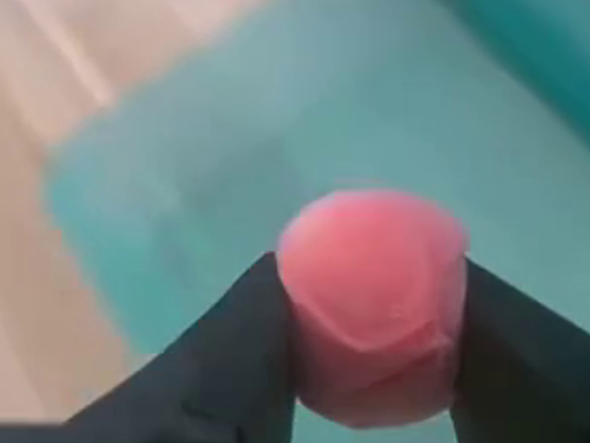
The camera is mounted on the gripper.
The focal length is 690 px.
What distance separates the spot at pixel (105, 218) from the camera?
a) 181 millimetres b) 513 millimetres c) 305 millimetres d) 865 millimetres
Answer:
c
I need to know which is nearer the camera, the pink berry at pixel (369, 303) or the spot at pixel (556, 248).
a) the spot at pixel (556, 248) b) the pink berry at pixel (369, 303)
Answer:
b
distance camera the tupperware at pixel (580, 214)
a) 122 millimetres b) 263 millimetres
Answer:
b
